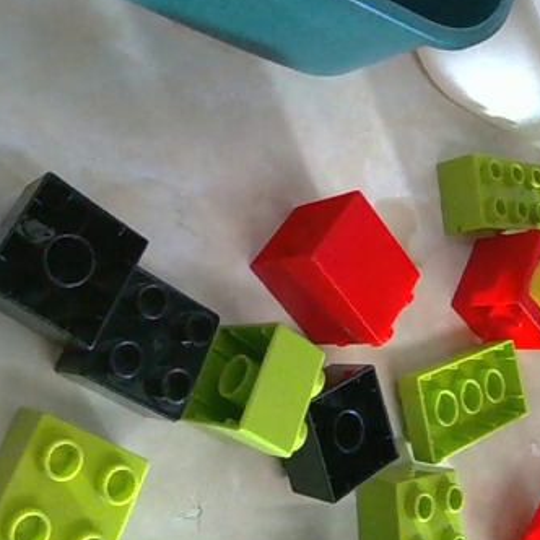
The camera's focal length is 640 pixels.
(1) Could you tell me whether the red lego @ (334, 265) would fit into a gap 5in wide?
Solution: yep
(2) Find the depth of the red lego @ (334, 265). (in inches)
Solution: About 7.6in.
